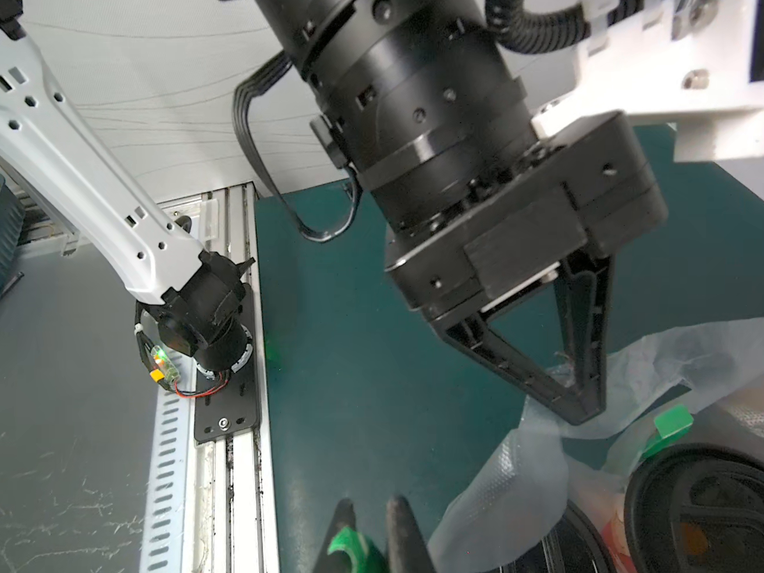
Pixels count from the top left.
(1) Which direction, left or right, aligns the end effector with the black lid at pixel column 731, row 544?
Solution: Right, as far as I can tell.
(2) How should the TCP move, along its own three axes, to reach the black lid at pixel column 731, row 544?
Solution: You'd move 182 mm right, 100 mm down and 62 mm forward.
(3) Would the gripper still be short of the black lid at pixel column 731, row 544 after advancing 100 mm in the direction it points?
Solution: Nope.
